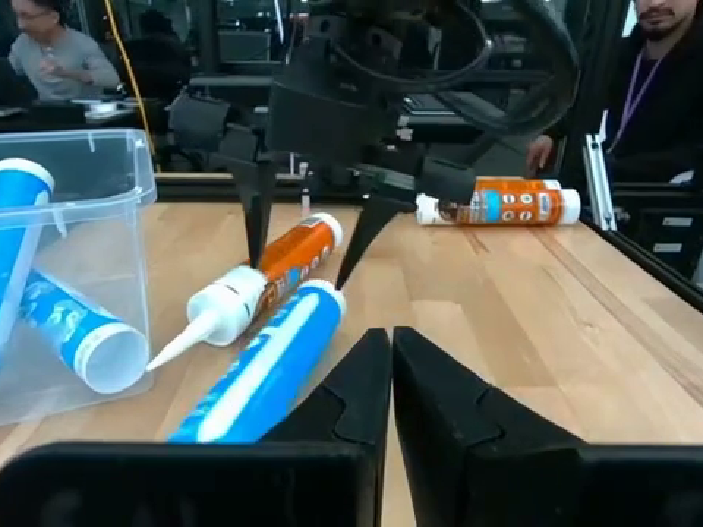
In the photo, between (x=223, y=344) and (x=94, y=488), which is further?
(x=223, y=344)

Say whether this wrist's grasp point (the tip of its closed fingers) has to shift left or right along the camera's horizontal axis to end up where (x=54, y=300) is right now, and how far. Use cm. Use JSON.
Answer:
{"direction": "left", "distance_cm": 19.2}

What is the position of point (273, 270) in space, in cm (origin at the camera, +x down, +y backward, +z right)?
(0.6, -40.1, -6.6)

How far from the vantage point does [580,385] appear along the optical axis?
1.173ft

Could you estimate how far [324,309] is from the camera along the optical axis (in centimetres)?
35.7

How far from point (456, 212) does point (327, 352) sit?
0.342 meters

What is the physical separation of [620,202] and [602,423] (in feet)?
1.840

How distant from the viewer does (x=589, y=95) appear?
0.729 meters

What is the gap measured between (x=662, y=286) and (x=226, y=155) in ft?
1.573

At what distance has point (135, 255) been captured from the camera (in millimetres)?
278

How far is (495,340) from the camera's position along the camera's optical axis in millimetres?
412

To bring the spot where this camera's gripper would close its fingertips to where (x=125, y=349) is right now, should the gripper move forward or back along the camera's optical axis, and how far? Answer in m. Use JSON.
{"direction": "forward", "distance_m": 0.187}

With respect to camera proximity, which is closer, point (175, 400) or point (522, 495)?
point (522, 495)

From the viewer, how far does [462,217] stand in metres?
0.656

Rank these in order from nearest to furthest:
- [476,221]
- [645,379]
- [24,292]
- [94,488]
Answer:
[94,488] → [24,292] → [645,379] → [476,221]

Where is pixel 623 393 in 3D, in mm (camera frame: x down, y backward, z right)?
(97, -352, 203)

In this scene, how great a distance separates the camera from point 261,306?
394 mm

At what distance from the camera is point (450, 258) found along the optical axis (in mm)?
568

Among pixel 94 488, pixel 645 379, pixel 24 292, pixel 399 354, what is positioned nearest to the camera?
pixel 94 488

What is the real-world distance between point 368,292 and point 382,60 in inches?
10.46

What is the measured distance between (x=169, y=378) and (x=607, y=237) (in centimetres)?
58.8

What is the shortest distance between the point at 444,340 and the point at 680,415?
0.575ft

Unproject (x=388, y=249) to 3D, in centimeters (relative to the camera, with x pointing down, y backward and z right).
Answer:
(-1.7, -58.4, 4.5)

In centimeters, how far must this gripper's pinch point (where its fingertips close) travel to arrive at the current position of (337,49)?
18.9

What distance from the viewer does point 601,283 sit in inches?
20.32

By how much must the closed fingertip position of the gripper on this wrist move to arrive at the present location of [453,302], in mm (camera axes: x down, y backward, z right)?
(18, -362, 91)
